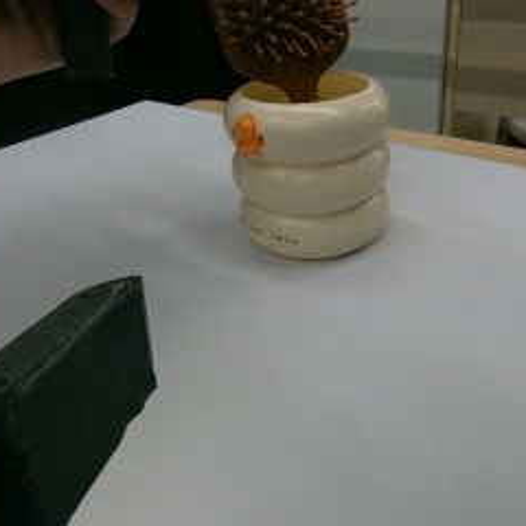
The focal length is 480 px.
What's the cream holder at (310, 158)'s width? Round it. Roughly 10 cm.
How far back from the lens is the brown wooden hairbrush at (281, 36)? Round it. Around 28 cm.
